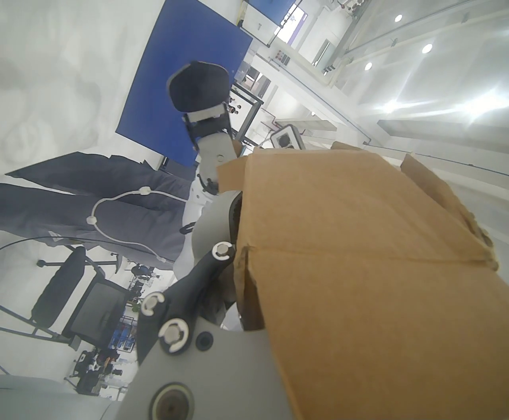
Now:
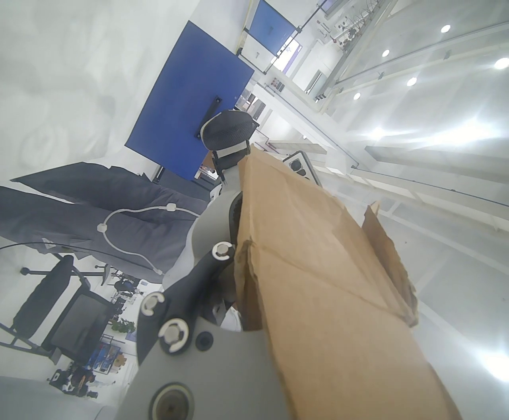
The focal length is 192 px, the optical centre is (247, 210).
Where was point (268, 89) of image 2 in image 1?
[272, 63]
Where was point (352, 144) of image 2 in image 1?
[364, 119]
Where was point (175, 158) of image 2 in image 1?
[173, 143]
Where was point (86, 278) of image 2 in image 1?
[100, 267]
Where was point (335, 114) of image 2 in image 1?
[345, 87]
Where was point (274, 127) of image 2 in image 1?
[280, 105]
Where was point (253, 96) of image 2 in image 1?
[256, 72]
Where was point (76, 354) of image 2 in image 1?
[96, 339]
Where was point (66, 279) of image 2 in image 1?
[80, 269]
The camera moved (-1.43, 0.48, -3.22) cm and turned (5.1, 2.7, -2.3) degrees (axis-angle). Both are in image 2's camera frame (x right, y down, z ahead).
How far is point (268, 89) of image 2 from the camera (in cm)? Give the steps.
Match in image 1: (272, 63)
Lens distortion: small
With the camera's turn undone = (272, 63) rotated by (-5.1, -2.7, 2.3) degrees = (267, 90)
Shift in x = 267 - 268 = -1 px, too small to triangulate
Estimated depth ~ 562.6 cm
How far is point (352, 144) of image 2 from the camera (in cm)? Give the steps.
Match in image 1: (364, 119)
Lens distortion: small
With the camera's turn undone = (364, 119) rotated by (-5.1, -2.7, 2.3) degrees = (351, 145)
Shift in x = 351 - 352 = -1 px, too small to triangulate
Estimated depth ~ 599.1 cm
